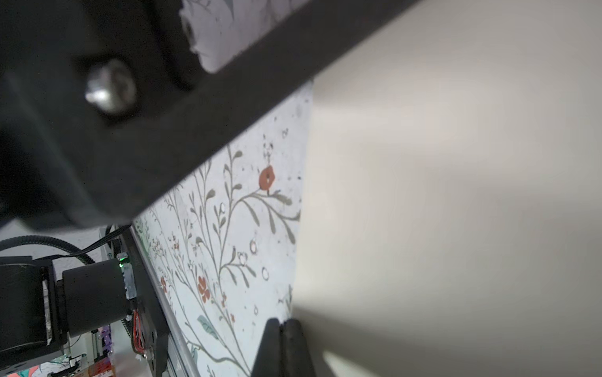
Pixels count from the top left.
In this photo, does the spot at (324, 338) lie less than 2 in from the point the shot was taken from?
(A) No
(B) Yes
(A) No
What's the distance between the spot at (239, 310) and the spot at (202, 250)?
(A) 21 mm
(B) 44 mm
(B) 44 mm
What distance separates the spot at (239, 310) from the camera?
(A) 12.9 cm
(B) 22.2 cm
(A) 12.9 cm
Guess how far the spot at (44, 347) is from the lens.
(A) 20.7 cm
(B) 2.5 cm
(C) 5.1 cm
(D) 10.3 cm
(A) 20.7 cm
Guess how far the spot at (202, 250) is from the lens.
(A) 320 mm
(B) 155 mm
(B) 155 mm
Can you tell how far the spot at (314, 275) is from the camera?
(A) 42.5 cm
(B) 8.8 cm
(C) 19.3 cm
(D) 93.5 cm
(B) 8.8 cm
